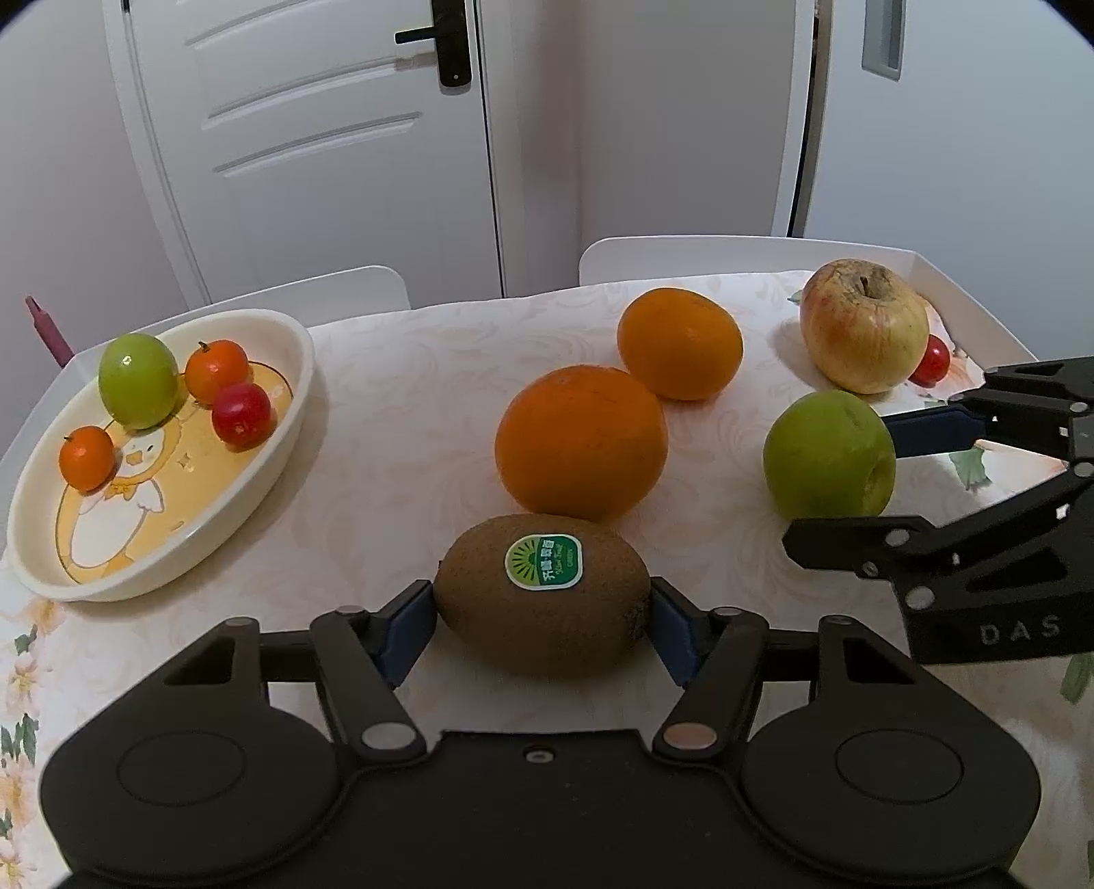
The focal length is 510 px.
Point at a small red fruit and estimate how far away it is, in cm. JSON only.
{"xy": [241, 409], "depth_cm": 20.7}
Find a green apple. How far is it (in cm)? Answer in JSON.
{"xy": [829, 458], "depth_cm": 15.3}
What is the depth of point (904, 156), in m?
0.299
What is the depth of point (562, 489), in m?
0.163
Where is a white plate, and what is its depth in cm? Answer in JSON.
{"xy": [275, 340], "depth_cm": 25.0}
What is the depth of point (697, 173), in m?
0.466
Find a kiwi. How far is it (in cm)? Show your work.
Pixel: (511, 591)
Endpoints: (435, 580), (646, 610)
Span in pixels = sqrt((646 - 435)^2 + (610 - 580)^2) = 213 px
Physical span: about 5.9 cm
Depth = focal length * physical span / span in pixels = 510 * 5.9 / 213 = 14.1 cm
